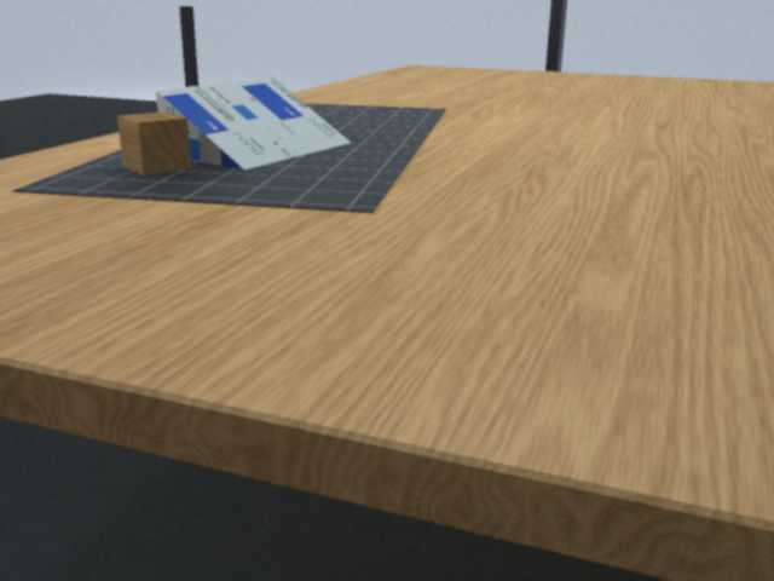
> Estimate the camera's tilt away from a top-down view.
69 deg
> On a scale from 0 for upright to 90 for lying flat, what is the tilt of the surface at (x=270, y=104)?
60 deg
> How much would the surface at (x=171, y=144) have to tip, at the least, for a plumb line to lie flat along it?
0 deg
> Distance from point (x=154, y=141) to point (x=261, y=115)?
13.3 cm
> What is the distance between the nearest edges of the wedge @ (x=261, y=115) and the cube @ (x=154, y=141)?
1.0 cm
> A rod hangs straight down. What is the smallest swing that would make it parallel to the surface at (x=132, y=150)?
0 deg
